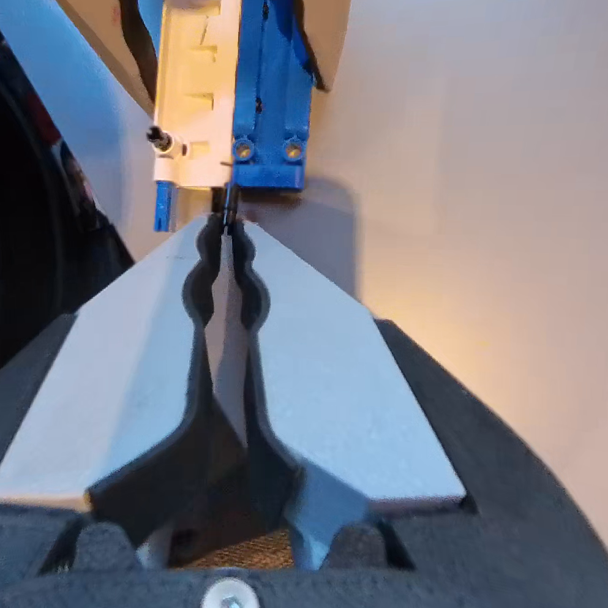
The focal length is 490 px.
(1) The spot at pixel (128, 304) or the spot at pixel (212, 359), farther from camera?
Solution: Probably the spot at pixel (212, 359).
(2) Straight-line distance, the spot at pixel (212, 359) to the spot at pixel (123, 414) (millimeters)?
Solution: Close to 89mm.
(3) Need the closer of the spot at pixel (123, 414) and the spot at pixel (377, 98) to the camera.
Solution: I'd say the spot at pixel (123, 414).
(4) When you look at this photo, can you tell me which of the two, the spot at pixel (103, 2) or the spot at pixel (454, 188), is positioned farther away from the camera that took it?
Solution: The spot at pixel (454, 188) is further away.
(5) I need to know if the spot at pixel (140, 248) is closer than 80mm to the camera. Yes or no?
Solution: No.
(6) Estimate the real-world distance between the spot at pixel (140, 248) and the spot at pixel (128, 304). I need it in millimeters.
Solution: Estimated: 75mm.
